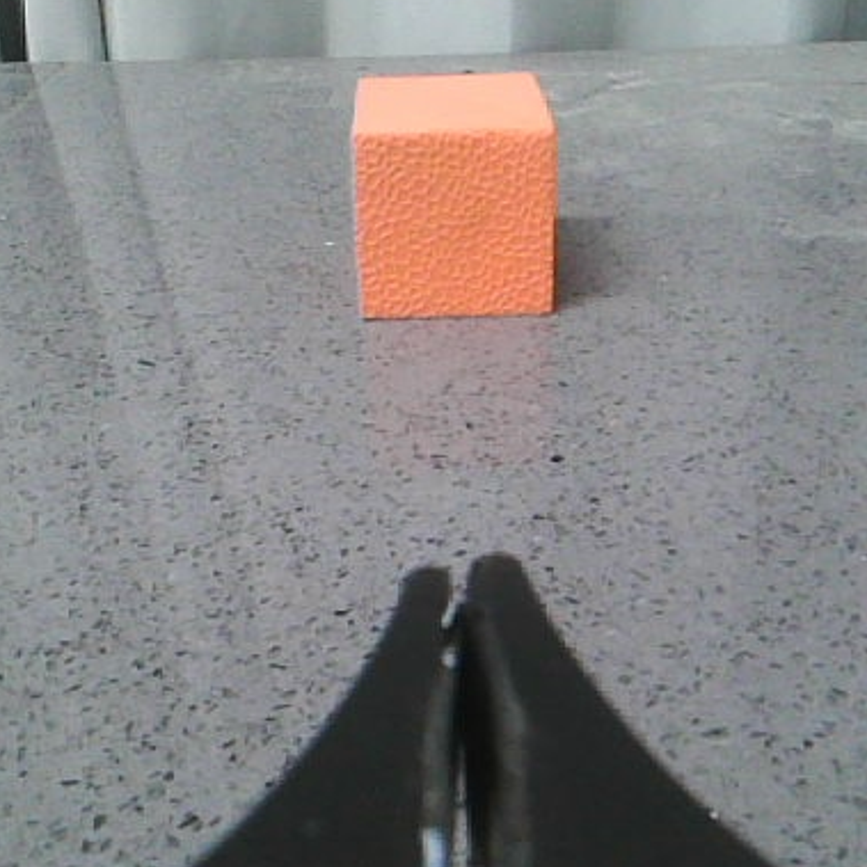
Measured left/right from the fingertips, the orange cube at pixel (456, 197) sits 0.006 m left.
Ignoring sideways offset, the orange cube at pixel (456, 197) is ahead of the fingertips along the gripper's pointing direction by 0.226 m.
